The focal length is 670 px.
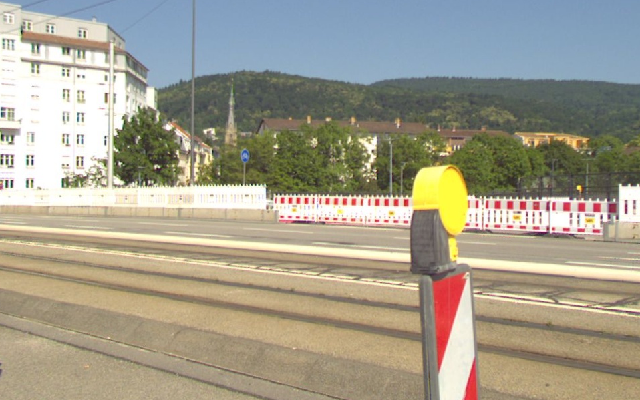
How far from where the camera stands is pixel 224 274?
29.8 feet

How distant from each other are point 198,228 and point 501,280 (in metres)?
16.9

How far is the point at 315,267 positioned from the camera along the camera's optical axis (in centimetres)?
992

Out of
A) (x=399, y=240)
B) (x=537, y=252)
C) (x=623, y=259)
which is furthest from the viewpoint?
(x=399, y=240)

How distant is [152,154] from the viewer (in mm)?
69442

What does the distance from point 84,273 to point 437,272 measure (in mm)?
4933

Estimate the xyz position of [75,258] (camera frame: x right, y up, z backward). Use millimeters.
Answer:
(-4150, -958, -11188)

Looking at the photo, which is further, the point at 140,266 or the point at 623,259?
the point at 623,259

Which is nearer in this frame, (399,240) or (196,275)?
(196,275)

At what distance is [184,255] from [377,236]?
8809mm

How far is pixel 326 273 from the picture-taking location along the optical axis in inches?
355

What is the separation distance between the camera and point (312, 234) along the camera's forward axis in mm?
20560

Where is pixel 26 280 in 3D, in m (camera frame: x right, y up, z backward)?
(-3.79, -1.01, -8.49)

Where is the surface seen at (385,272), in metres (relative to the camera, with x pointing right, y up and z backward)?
(0.90, -0.97, -9.41)

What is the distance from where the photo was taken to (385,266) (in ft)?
33.8

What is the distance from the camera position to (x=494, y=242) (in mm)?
17571

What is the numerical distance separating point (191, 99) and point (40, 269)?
81.2 ft

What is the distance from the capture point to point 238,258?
11467 mm

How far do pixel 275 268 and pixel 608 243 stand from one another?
37.5 feet

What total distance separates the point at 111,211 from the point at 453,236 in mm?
18925

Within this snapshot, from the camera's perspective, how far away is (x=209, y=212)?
92.4 feet

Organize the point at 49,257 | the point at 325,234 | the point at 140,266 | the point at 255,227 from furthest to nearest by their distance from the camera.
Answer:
the point at 255,227, the point at 325,234, the point at 49,257, the point at 140,266

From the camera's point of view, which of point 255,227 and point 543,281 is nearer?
point 543,281
